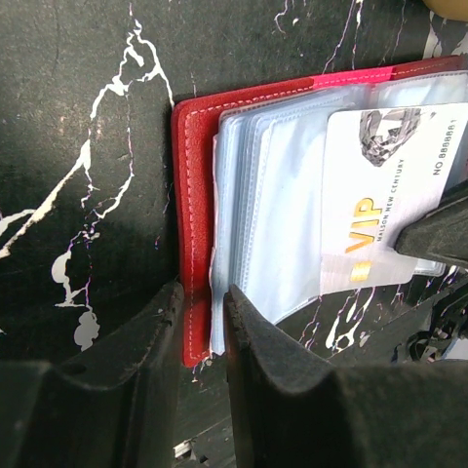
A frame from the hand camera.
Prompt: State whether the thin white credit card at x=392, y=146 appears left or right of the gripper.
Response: Right

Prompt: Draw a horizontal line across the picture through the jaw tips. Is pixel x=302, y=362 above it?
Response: No

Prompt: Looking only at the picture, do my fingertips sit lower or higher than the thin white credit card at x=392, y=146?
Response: Lower

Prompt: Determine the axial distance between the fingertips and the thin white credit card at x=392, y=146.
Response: 0.043 meters

